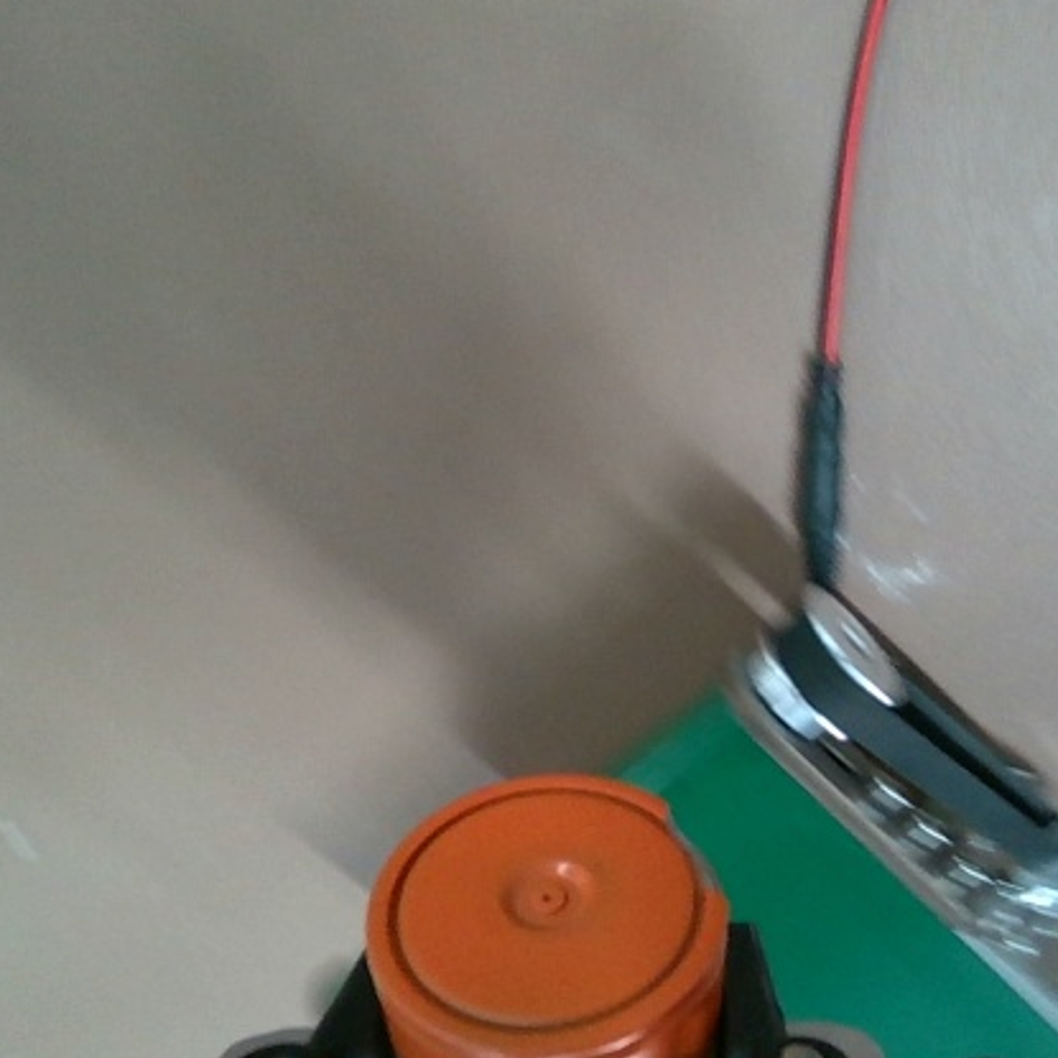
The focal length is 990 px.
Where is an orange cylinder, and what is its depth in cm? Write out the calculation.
Pixel: (546, 919)
Endpoints: (378, 990), (720, 990)
Span in the image = 720 - 378 = 342 px
Real span: about 4.1 cm
Depth = focal length * real span / span in the image = 990 * 4.1 / 342 = 11.9 cm
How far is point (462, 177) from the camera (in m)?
0.232
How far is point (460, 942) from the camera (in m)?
0.121
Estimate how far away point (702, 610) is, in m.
0.274
